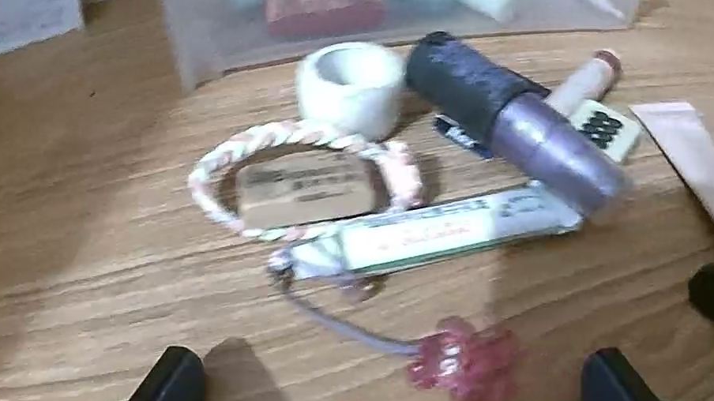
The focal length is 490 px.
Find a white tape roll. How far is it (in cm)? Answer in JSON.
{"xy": [351, 88], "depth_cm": 15.9}
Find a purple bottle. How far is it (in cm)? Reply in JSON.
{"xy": [520, 120], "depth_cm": 14.6}
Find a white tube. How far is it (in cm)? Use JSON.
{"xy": [449, 226], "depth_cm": 13.8}
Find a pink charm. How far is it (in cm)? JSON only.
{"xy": [464, 359], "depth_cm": 12.3}
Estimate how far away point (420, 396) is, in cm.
11.7
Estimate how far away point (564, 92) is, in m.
0.181
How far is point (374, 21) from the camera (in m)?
0.211
